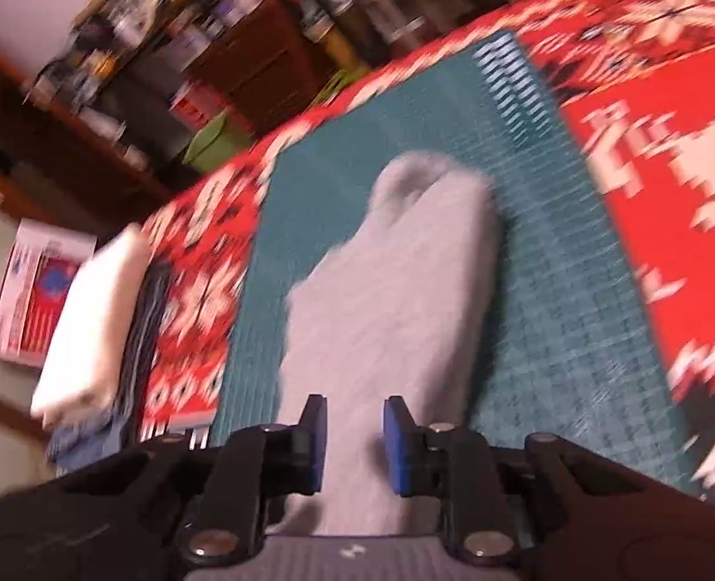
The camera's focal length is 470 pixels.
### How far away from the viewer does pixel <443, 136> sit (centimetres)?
35

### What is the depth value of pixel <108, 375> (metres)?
0.40

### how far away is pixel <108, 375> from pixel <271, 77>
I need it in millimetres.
1616

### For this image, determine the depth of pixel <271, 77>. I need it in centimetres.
172

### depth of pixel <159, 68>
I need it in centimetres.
207

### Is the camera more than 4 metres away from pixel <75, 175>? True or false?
False

